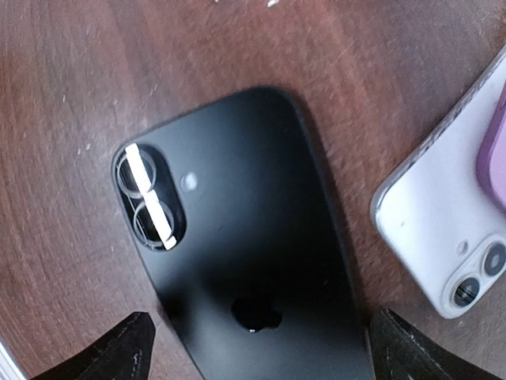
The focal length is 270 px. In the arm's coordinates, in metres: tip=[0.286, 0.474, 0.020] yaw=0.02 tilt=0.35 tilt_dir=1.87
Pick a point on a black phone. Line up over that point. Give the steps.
Black phone: at (253, 261)
Where the gripper would land: (261, 330)
Offset right in the picture ≈ -0.002 m
Offset up in the picture ≈ 0.029 m
Picture right, in the arm's axes = (cos(yaw), sin(yaw)) = (cos(0.02), sin(0.02)) = (1.000, 0.020)
Picture up, in the arm's axes = (-sin(yaw), cos(yaw)) = (-0.020, 1.000)
Move = offset right * picture right + offset up * picture up = -0.002 * (1.000, 0.020) + 0.029 * (-0.020, 1.000) = (-0.003, 0.029) m
New position = tip + move = (0.286, 0.474) + (-0.003, 0.029) = (0.283, 0.503) m
Distance to move = sqrt((-0.003)^2 + 0.029^2) = 0.029 m
Lined up before the move (within 0.02 m)? 0.029 >= 0.02, so no
